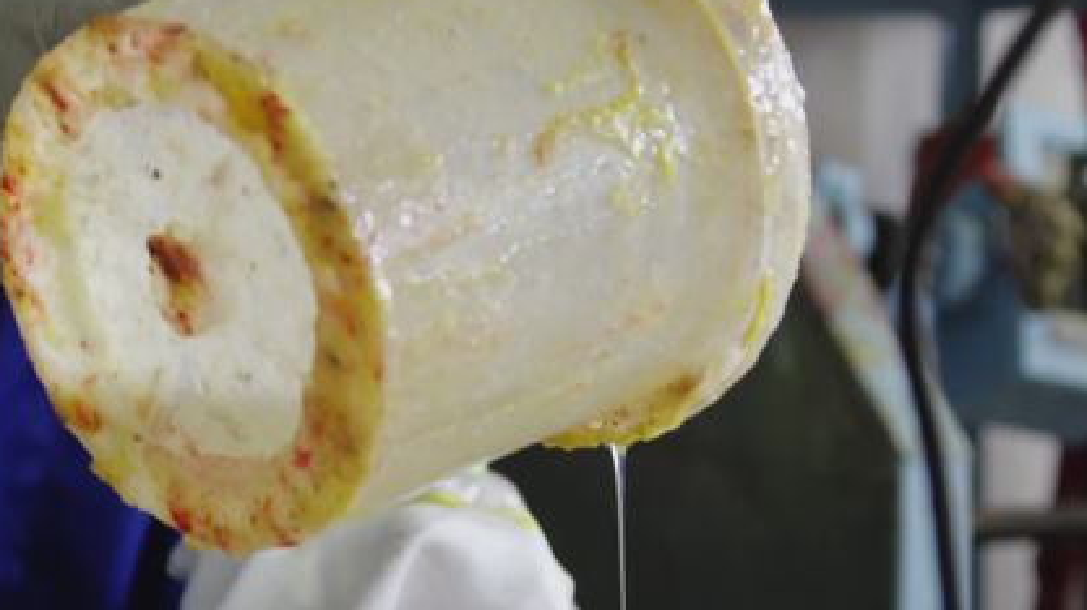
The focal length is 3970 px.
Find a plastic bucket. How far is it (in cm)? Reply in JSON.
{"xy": [400, 212], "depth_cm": 99.5}
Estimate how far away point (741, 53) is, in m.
1.07
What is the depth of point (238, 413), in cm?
107.6
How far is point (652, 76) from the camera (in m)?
1.05
